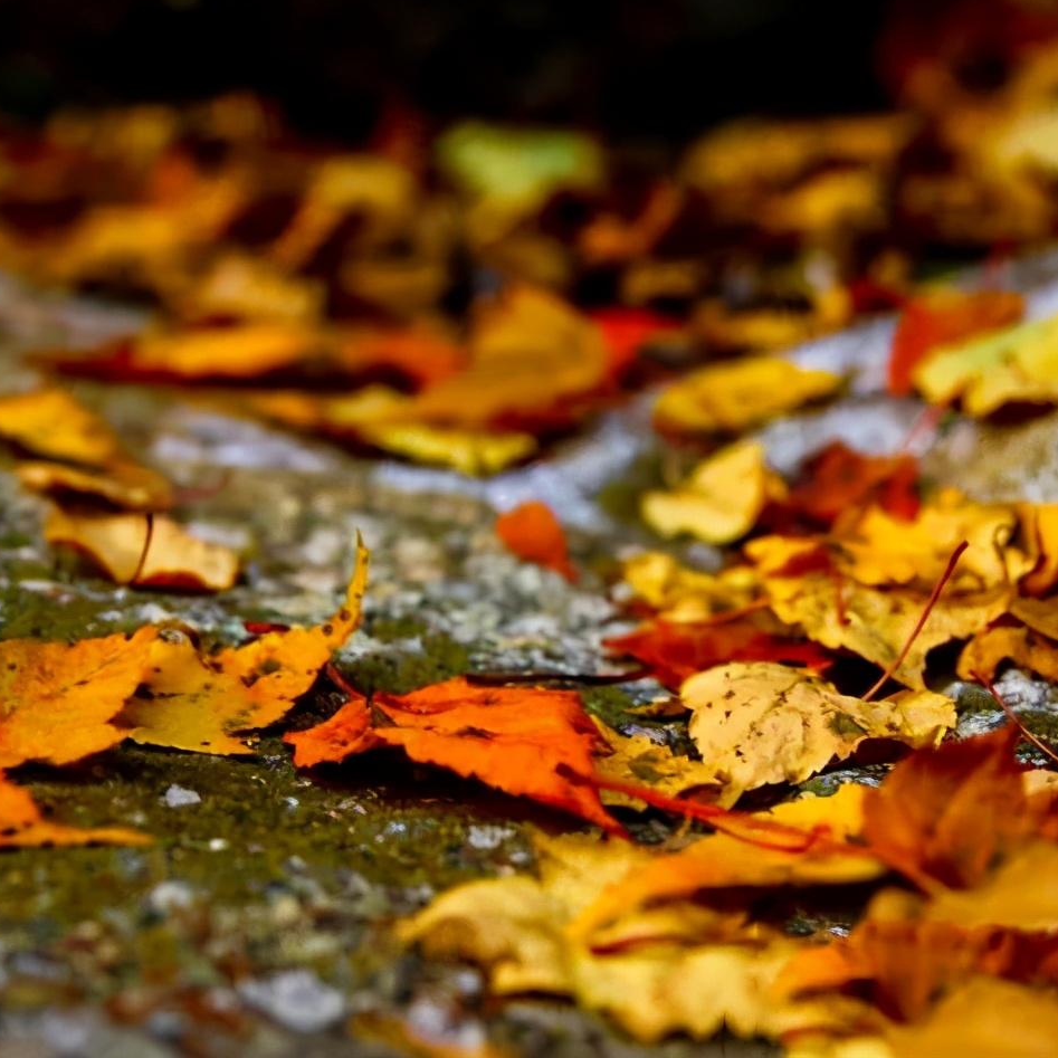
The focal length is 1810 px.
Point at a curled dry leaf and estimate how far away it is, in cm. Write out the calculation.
Position in the image: (623, 956)
Edges: (432, 903), (865, 1017)
Size in the image = sqrt((865 - 432)**2 + (1017 - 903)**2) = 448 px
Real size ~ 5.3 cm
Depth = focal length * real size / size in the image = 1810 * 5.3 / 448 = 21.4 cm
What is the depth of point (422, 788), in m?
0.251
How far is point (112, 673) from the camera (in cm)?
25.2
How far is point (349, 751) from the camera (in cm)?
24.8
